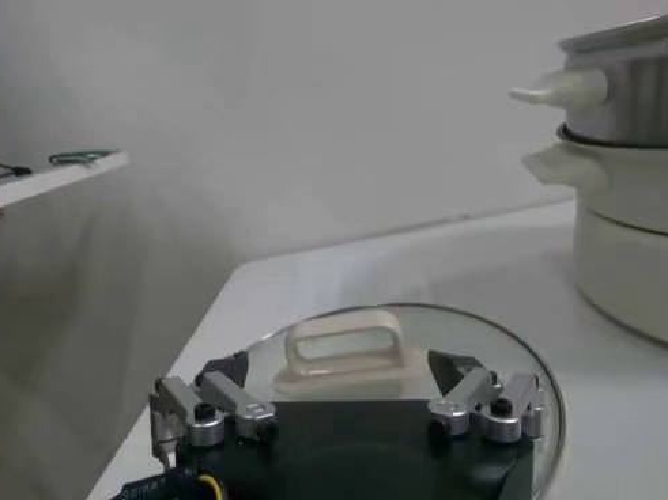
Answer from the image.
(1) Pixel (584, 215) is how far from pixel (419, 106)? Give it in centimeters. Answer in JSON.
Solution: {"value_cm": 32.2}
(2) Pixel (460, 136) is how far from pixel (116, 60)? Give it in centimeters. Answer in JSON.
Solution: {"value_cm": 51.1}
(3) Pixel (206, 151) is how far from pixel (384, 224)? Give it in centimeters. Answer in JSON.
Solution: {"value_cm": 29.5}
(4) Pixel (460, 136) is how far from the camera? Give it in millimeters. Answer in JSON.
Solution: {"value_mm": 645}
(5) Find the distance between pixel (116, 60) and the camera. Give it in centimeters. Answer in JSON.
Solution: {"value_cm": 63.8}
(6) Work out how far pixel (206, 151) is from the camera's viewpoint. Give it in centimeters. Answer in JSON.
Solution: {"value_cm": 67.5}
